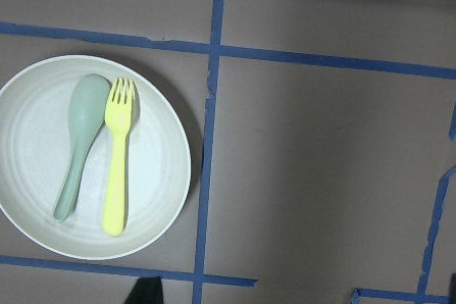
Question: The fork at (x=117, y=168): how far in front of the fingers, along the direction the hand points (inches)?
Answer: The fork at (x=117, y=168): 11.8 inches.

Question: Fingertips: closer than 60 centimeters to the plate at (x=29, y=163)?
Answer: yes

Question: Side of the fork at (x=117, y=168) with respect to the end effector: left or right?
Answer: It's left for the fork at (x=117, y=168).

